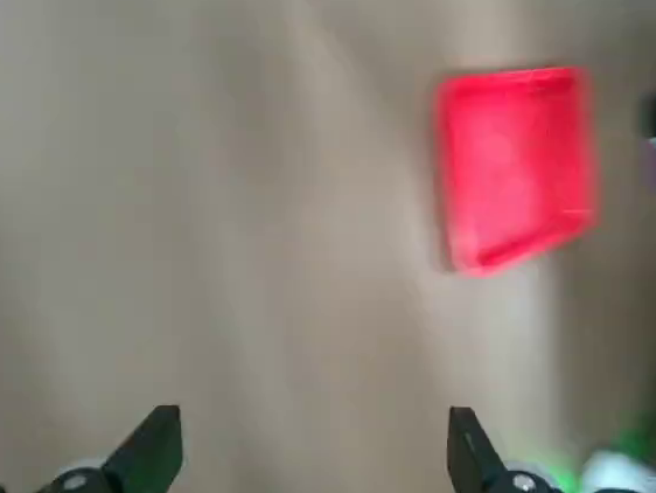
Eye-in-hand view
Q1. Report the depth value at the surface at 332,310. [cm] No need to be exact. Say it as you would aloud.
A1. fifty-one centimetres

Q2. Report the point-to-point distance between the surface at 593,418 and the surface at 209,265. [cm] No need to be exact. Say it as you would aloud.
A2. seventy-seven centimetres

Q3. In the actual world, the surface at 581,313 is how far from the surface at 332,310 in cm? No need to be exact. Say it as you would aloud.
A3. fifty-one centimetres

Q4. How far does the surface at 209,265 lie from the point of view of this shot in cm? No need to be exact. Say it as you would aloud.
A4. forty-four centimetres

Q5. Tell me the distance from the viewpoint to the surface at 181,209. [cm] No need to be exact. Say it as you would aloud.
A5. forty-two centimetres

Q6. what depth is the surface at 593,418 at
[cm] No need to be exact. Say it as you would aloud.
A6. eighty centimetres

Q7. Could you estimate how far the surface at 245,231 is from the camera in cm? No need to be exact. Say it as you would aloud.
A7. forty-six centimetres

